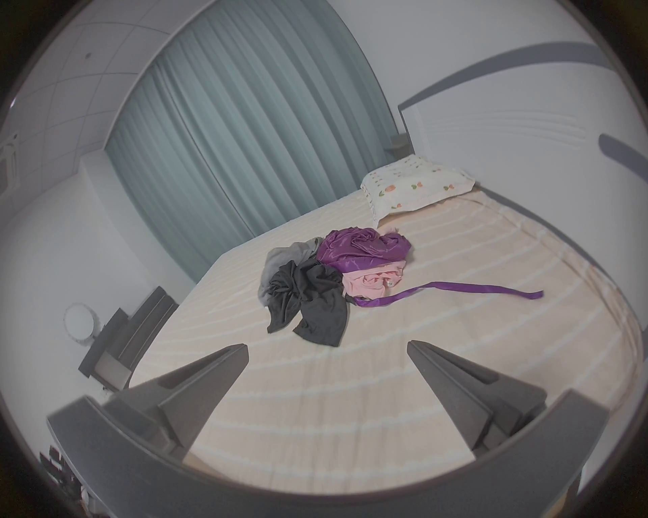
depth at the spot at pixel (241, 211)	172 centimeters
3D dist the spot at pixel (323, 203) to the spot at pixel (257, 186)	67 centimeters
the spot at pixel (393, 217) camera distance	66 centimeters
